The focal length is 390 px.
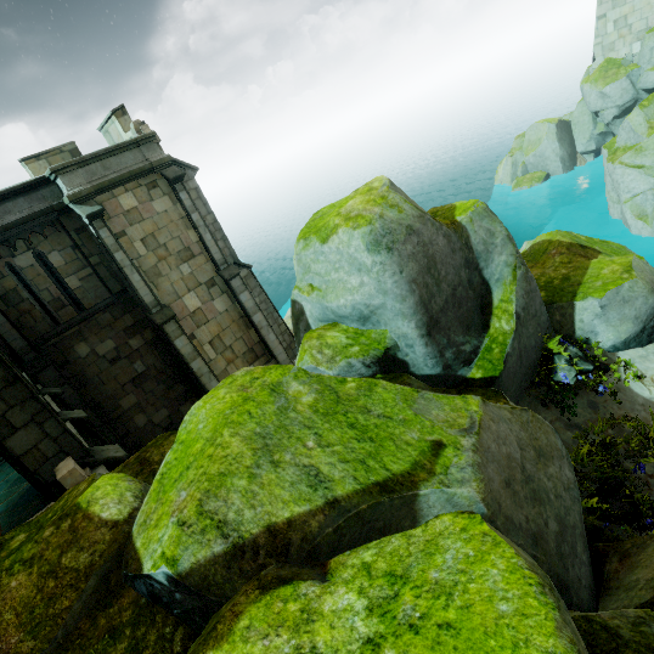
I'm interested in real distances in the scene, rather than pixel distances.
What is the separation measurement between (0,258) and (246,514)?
1573 centimetres

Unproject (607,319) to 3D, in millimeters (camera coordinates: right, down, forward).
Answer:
(5011, -142, 7033)

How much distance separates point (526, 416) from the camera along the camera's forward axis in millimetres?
4266

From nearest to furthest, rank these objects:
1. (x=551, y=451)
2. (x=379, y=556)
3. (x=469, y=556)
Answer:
1. (x=469, y=556)
2. (x=379, y=556)
3. (x=551, y=451)

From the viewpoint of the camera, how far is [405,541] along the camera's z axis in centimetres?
230

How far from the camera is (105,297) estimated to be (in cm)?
1593

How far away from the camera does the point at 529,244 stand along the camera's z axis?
31.6 ft

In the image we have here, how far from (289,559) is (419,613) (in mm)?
1227

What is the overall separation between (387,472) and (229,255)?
16.7 m

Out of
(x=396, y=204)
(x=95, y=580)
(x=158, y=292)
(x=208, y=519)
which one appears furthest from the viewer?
(x=158, y=292)

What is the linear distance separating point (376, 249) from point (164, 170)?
14205 mm

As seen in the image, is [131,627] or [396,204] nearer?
[131,627]

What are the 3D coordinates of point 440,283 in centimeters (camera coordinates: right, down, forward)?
(170, -65, 586)

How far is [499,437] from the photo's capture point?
3.74 meters

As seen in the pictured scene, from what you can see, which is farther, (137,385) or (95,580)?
(137,385)

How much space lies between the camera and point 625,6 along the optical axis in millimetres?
36712

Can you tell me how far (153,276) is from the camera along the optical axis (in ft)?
53.1

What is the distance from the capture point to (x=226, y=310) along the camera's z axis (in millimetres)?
18318

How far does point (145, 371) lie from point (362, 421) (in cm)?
1567

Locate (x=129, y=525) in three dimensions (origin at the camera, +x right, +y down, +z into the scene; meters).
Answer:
(-1.87, 1.88, 3.64)

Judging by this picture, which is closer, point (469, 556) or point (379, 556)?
point (469, 556)

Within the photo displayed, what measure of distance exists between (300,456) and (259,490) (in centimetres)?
42

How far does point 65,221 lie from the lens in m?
14.9
